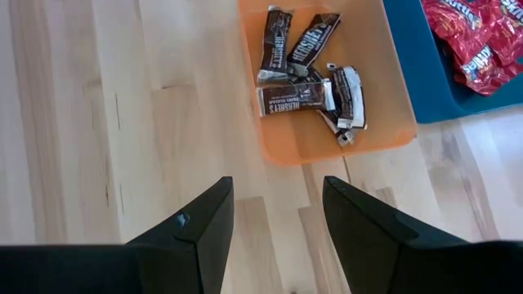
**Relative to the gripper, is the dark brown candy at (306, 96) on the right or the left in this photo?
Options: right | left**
right

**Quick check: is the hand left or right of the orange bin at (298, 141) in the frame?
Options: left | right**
left

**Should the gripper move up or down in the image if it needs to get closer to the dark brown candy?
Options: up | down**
up

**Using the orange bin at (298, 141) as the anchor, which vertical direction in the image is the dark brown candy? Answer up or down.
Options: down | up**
up

